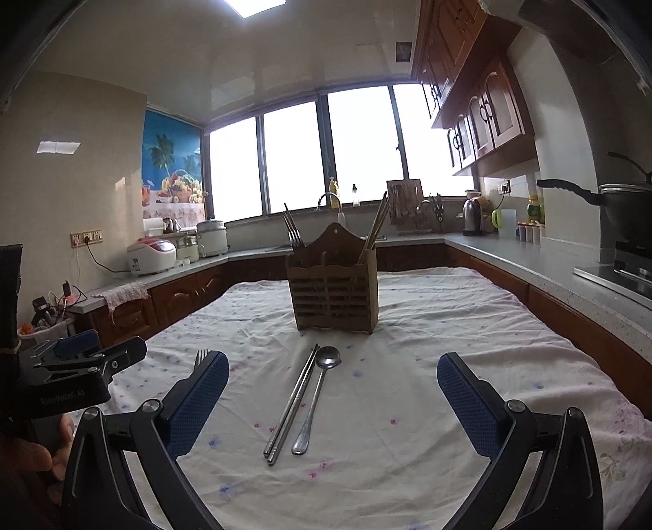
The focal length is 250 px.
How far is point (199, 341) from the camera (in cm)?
43.0
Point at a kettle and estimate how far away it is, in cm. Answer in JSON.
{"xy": [472, 212], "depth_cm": 131.1}
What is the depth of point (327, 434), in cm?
20.3
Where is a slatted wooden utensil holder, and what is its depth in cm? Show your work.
Pixel: (333, 293)
Endpoints: (330, 224), (333, 329)
Size in the image = sqrt((333 - 330)^2 + (329 - 224)^2) = 105 px
True size ≈ 19.2 cm
Distance from the camera = focal length * true size / size in the image = 250 * 19.2 / 105 = 45.7 cm
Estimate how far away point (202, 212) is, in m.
2.316
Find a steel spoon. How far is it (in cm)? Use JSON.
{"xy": [327, 359], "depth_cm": 32.5}
